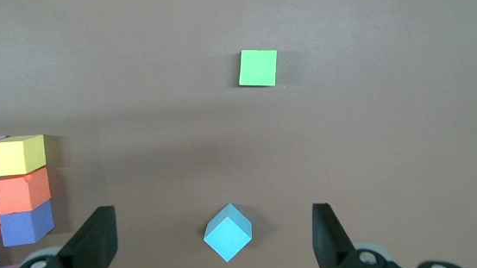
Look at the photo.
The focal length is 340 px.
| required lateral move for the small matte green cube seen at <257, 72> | right |
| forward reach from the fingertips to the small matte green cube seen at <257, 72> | 39.7 centimetres |
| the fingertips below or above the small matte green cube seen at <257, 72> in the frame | below |
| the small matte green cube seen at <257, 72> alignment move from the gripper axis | right by 4.8 centimetres / up by 3.8 centimetres |
